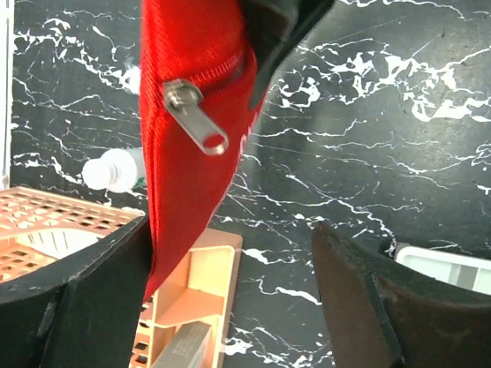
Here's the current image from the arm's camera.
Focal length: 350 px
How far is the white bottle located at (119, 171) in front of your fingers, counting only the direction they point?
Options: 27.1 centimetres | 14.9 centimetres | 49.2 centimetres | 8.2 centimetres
14.9 centimetres
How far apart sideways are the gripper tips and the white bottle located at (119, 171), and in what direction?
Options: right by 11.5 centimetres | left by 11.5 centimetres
left by 11.5 centimetres
